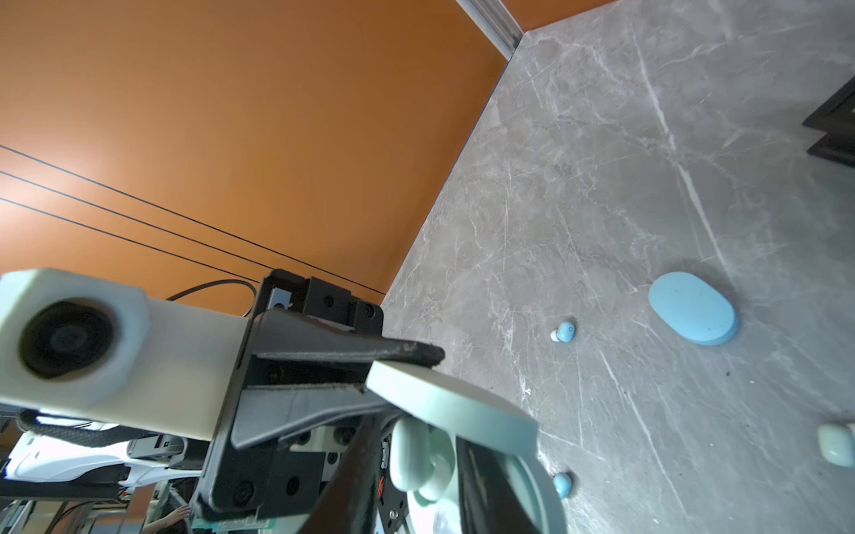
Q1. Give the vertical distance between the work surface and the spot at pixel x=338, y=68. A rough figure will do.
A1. Roughly 28 cm

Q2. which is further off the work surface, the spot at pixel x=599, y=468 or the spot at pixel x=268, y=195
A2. The spot at pixel x=268, y=195

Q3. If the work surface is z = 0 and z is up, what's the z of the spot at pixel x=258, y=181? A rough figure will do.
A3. Roughly 32 cm

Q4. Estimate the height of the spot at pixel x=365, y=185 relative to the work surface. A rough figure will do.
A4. Roughly 13 cm

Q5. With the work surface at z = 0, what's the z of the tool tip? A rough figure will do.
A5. Roughly 27 cm

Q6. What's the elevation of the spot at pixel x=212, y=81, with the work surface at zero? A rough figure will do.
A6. Roughly 44 cm

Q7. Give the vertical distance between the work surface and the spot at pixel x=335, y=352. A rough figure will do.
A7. Roughly 29 cm

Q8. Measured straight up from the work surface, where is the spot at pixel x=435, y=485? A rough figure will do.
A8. Roughly 25 cm

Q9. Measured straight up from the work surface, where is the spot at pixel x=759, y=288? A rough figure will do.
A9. Roughly 0 cm

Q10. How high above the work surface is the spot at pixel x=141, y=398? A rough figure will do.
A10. Roughly 34 cm

